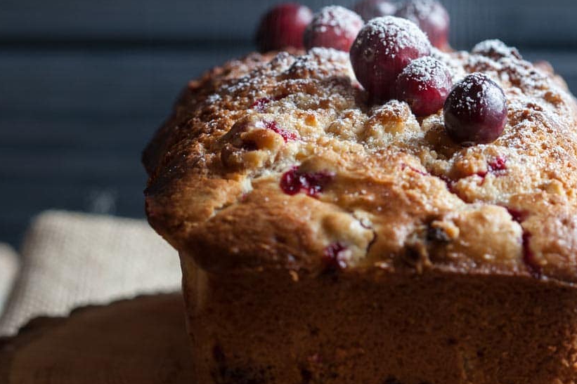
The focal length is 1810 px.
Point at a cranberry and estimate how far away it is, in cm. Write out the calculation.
Pixel: (386, 53)
Endpoints: (362, 84), (410, 21)
Span in the image = sqrt((410 - 362)^2 + (84 - 21)^2) = 79 px
Actual span ≈ 1.9 cm
Depth = focal length * actual span / span in the image = 1810 * 1.9 / 79 = 43.5 cm
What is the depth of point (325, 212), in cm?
40.6
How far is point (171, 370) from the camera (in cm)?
48.4
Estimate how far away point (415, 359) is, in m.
0.41
